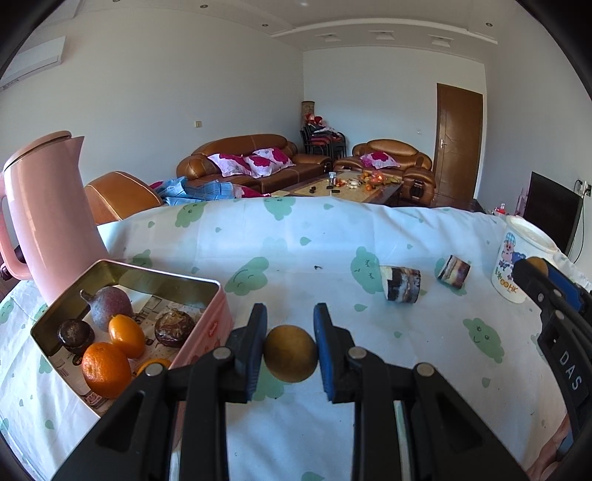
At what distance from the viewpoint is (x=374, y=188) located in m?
1.773

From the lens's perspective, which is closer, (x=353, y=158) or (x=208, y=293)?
(x=208, y=293)

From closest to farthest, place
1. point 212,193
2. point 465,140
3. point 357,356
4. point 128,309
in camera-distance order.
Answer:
1. point 357,356
2. point 128,309
3. point 212,193
4. point 465,140

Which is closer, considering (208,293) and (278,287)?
(208,293)

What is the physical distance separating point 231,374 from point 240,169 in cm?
236.3

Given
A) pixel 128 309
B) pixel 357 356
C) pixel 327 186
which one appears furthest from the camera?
pixel 327 186

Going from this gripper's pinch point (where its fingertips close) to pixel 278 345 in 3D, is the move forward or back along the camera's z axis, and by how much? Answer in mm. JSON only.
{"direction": "back", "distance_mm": 34}

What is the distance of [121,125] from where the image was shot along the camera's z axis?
1.535 meters

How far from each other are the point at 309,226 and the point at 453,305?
209 mm

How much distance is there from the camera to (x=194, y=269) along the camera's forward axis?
0.920 feet

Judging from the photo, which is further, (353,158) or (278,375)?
(353,158)

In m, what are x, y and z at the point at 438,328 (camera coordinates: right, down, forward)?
(0.151, 0.076, 0.184)

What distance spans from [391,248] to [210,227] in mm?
248

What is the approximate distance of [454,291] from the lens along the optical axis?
22.9cm

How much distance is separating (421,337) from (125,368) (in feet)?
0.858

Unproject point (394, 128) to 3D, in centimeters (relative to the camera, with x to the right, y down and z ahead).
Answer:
(187.5, -221.2, 326.8)

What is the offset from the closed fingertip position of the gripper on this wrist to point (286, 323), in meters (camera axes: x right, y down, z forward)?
(-0.002, 0.031, 0.075)

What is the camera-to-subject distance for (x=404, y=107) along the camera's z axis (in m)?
2.980

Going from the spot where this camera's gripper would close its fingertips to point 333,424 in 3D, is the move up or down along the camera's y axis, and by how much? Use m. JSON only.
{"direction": "down", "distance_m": 0.082}

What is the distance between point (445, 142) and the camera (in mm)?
2913

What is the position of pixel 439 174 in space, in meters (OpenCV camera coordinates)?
(2.695, -1.420, 3.243)

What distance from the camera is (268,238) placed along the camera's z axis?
29.6cm

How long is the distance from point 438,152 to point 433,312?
4.218 m

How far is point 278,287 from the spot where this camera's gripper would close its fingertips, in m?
0.122

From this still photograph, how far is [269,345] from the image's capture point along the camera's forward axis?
99mm

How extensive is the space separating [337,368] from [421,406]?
3.4 centimetres

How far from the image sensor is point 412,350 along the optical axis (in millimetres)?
168
